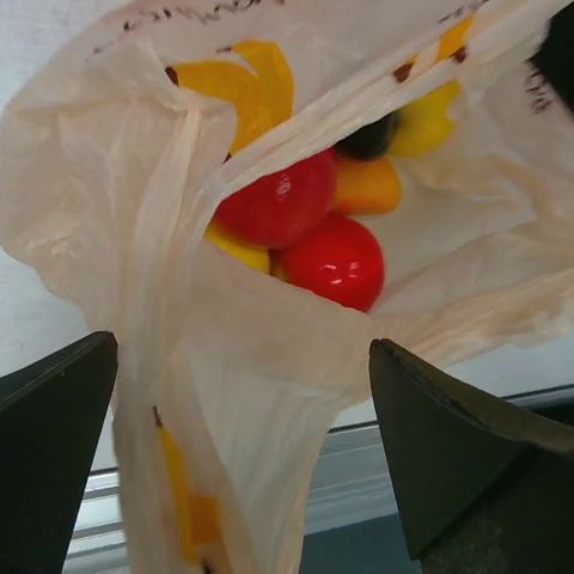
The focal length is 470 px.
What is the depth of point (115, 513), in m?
0.355
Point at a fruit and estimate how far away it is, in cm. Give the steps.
Location: (276, 208)
Edge pixels: (233, 235), (335, 176)
Apparent size = sqrt((335 - 233)^2 + (235 - 176)^2) = 118 px
Physical size ≈ 6.8 cm
Depth = focal length * physical size / apparent size = 470 * 6.8 / 118 = 27.1 cm
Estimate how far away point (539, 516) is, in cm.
6.7
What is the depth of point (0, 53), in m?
0.297
